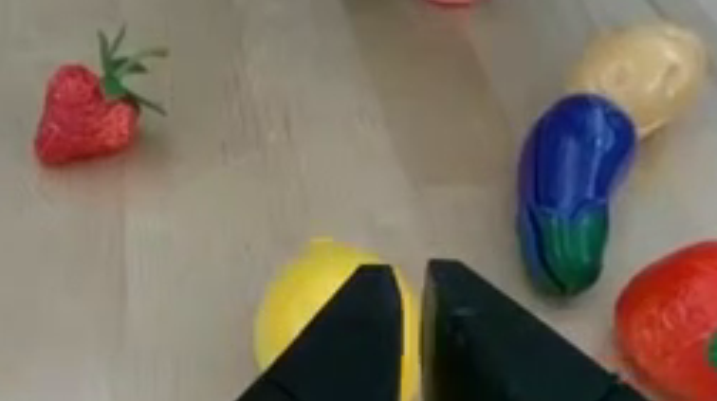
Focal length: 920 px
Looking at the picture, what's the actual width of the eggplant at column 579, row 149? A rough figure will do. Write numbers in words.
twenty-eight millimetres

How far from the camera would you say the eggplant at column 579, row 149 is? A rough figure will do. Write numbers in words.
two hundred eighty-nine millimetres

Tell me how far into the scene the lemon at column 325, row 254 sits, measured from the camera. A rough figure will do. Write numbers in words.
two hundred thirty-nine millimetres

